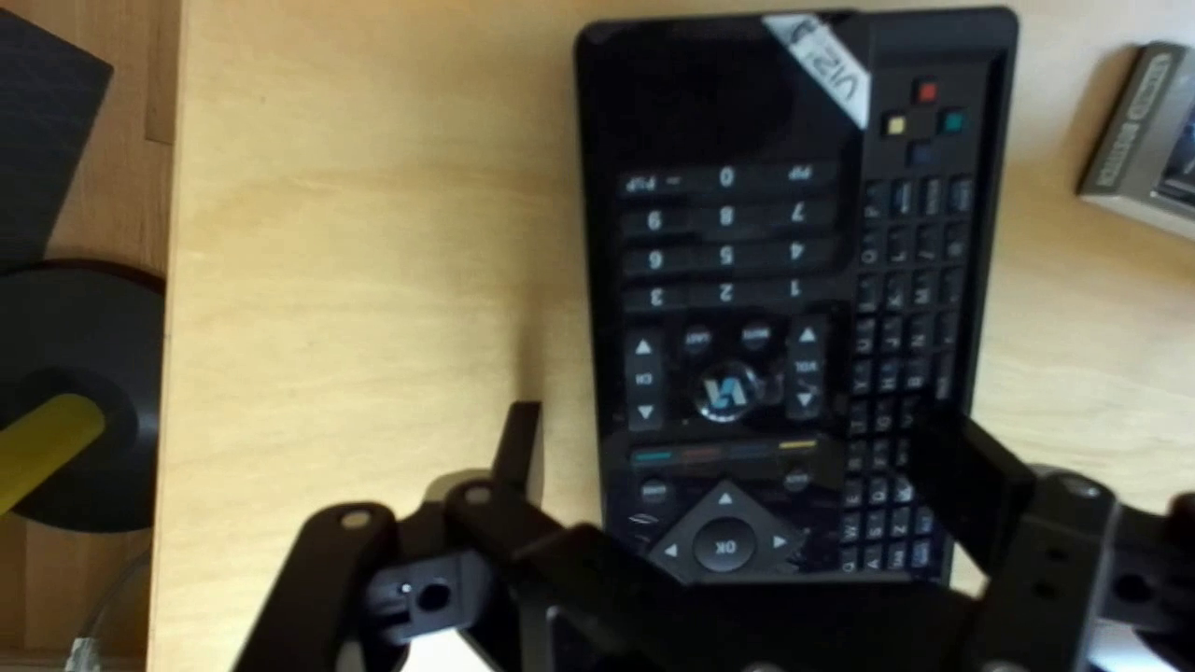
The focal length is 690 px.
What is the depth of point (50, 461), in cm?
72.2
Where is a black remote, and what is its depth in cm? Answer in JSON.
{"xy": [794, 132], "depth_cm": 13.0}
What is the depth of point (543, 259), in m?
0.153
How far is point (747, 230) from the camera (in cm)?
13.5
